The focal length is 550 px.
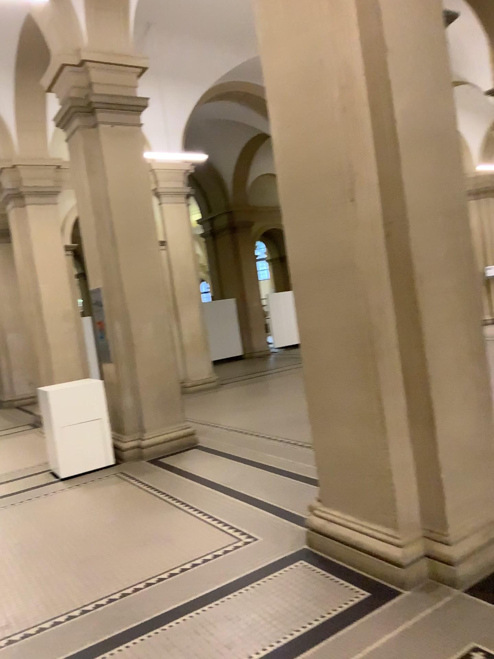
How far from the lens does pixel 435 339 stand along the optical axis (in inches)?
117

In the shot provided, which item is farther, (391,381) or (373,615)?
(391,381)

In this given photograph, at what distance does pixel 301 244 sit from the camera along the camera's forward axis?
332 cm

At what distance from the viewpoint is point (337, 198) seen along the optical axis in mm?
3055

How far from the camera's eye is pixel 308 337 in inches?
134

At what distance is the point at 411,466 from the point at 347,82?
2112mm

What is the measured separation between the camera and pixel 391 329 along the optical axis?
2990 millimetres

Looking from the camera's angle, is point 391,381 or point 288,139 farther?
point 288,139

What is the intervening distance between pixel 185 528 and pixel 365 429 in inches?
69.5

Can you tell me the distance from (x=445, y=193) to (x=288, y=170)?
0.92 meters

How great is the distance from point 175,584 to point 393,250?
2.33 m

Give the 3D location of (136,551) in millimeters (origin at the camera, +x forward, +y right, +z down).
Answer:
(3824, -779, 1558)

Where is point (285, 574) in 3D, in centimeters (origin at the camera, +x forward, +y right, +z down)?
(319, 22, 144)

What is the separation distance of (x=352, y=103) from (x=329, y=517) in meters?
2.41

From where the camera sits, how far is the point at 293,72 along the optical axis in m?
3.18

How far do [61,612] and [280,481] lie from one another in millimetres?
2181

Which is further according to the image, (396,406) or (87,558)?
(87,558)

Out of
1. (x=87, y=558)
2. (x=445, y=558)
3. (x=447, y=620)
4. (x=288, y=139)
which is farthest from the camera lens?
(x=87, y=558)

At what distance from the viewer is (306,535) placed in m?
3.65

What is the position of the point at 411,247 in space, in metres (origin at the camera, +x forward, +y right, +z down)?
(2.92, 0.87, -0.43)

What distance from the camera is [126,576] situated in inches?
136

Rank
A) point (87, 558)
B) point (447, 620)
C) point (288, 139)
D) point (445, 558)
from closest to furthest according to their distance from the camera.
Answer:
1. point (447, 620)
2. point (445, 558)
3. point (288, 139)
4. point (87, 558)

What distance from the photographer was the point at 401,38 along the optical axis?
2.91 metres
